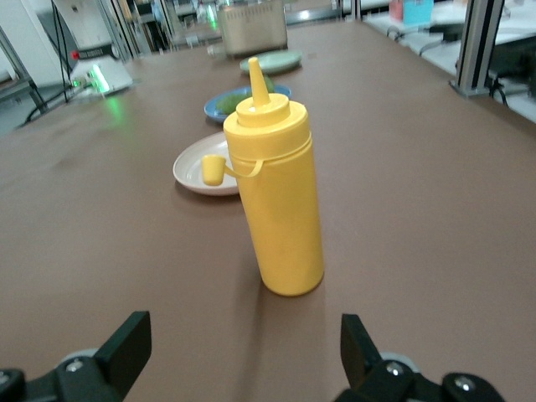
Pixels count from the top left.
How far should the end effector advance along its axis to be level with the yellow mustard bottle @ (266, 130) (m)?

around 0.056 meters

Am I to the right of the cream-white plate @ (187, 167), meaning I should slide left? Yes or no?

yes

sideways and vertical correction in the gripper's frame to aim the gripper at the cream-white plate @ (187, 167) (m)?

0.120 meters to the left and 0.074 meters up

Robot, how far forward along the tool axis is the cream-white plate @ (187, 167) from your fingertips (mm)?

around 374 millimeters

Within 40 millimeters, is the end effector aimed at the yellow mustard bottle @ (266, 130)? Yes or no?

no

